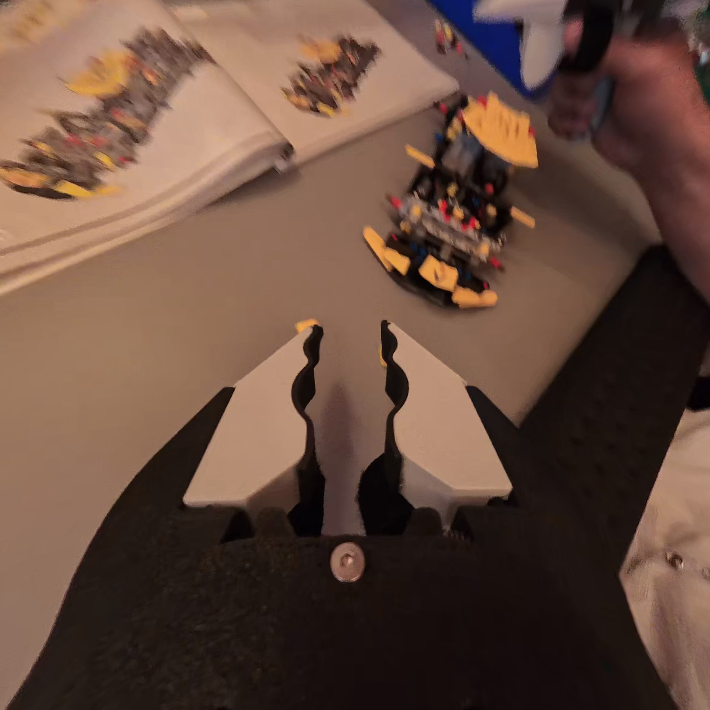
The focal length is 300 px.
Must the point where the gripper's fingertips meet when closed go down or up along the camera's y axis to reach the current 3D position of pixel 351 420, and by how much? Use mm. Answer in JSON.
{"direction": "down", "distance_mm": 56}

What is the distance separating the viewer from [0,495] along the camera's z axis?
0.137 m

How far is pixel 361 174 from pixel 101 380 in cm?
25.0

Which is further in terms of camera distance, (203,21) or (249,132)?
(203,21)

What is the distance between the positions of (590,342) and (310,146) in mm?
296

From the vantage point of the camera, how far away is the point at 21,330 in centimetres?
16.0

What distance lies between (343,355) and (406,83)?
13.03 inches

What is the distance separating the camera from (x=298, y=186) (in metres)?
0.243

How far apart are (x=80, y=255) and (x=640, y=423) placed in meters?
0.405

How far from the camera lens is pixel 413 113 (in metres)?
0.317

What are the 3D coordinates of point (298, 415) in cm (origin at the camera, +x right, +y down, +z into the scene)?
(-1.6, 1.7, 8.3)

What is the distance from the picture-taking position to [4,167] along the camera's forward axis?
0.183m

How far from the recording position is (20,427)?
0.146 metres

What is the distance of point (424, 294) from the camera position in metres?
0.238

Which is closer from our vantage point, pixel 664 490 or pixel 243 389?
pixel 243 389

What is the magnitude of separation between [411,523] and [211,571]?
0.036 meters

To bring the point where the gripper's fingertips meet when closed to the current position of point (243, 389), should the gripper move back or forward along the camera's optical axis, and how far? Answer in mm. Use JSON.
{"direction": "back", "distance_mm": 60}

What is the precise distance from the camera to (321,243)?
9.07 inches

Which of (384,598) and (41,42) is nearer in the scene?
(384,598)

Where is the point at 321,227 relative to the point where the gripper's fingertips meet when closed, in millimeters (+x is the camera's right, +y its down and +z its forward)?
(-26, -86, 83)

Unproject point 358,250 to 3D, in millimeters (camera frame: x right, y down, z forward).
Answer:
(3, -83, 238)

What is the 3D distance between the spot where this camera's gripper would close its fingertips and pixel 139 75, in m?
0.243

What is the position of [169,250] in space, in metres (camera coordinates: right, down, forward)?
(-0.122, -0.069, 0.196)

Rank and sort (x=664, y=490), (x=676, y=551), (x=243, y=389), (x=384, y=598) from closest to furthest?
(x=384, y=598) → (x=243, y=389) → (x=676, y=551) → (x=664, y=490)

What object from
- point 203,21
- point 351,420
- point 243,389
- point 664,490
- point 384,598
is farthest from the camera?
point 203,21

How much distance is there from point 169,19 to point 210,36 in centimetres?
5.8

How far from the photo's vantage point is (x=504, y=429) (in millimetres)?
80
